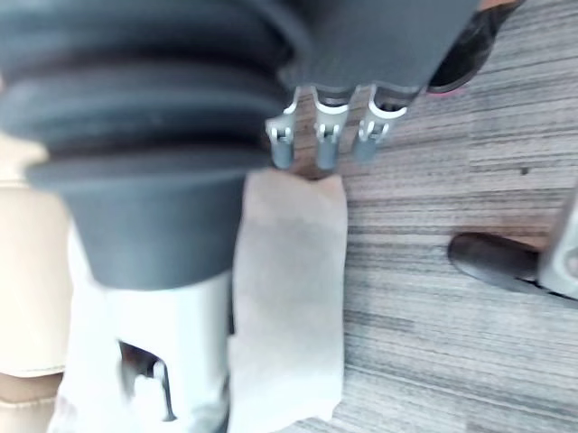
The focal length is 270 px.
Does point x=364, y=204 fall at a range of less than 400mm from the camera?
No.

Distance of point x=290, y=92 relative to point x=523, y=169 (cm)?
44.4

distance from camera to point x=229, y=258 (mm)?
89

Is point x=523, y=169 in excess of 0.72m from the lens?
No.

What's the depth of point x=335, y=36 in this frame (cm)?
6.5

